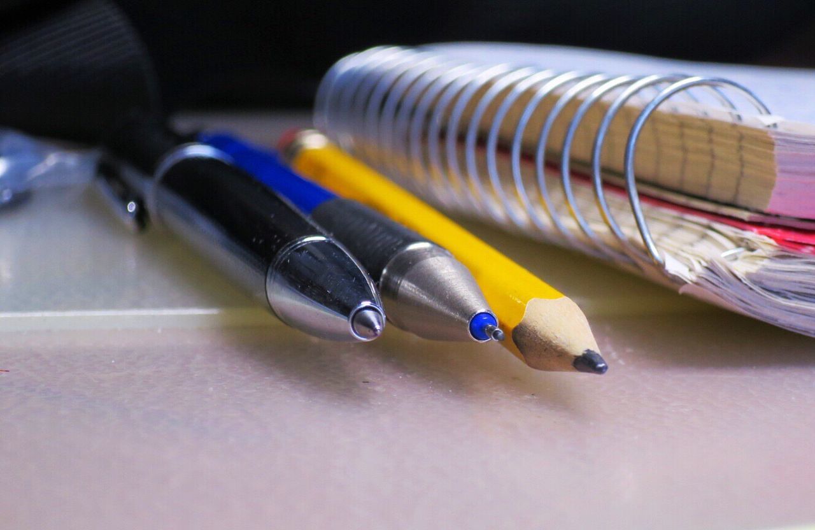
(1) Measure the straight-line distance from the blue pen barrel at (270, 172) to the pen clip at (121, 195).
Solution: 2.7 cm or so.
(2) Between the yellow pencil and the pen clip at (121, 195), which is at greater depth?
Solution: That's the pen clip.
(3) Say the depth of the metal spiral binding.
Solution: About 20.3 cm from the camera.
(4) does the black rubber grip sit further than 30 cm away from the lens
Reply YES or NO.
Solution: NO
